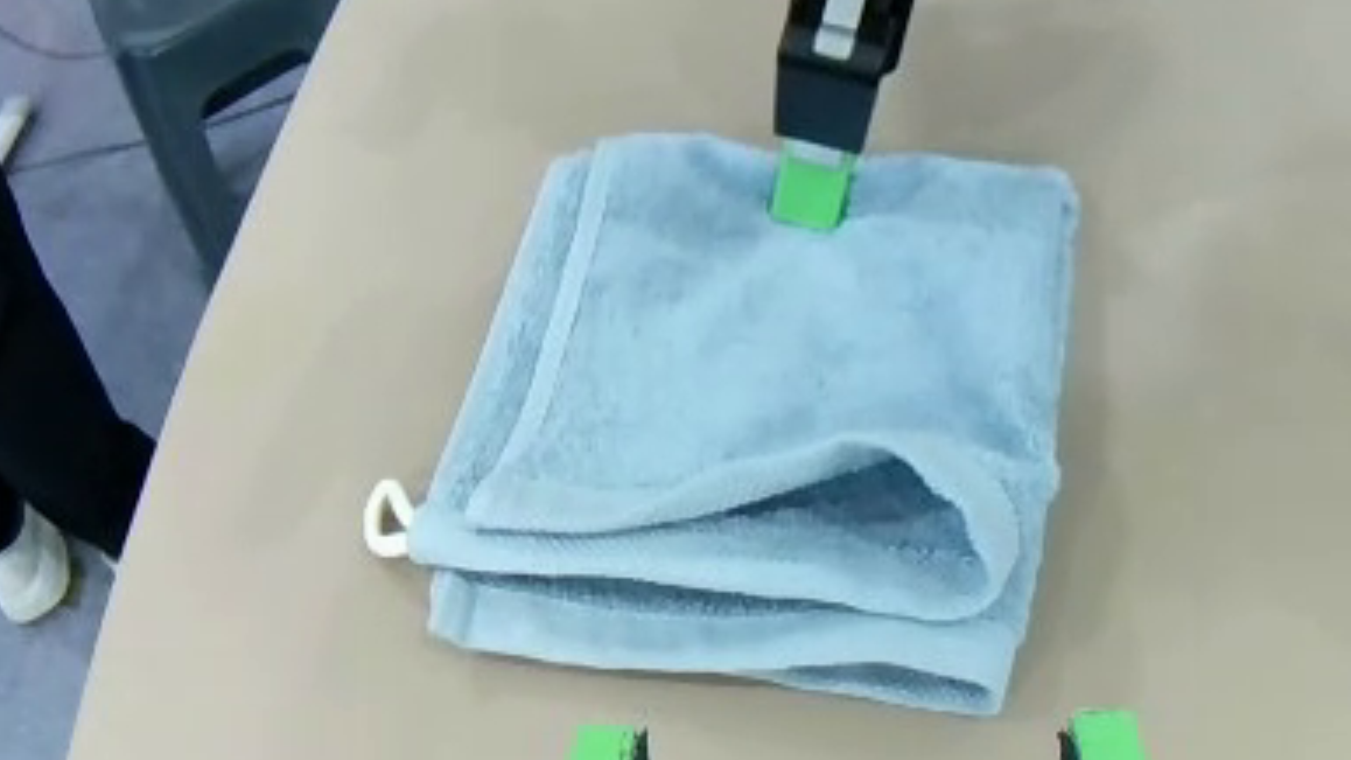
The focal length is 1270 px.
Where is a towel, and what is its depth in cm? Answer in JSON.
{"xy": [754, 443], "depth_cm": 37.6}
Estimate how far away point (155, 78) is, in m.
1.207
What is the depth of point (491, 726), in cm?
33.9
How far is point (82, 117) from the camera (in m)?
1.783
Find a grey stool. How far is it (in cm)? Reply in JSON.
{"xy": [215, 1], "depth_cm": 121.7}
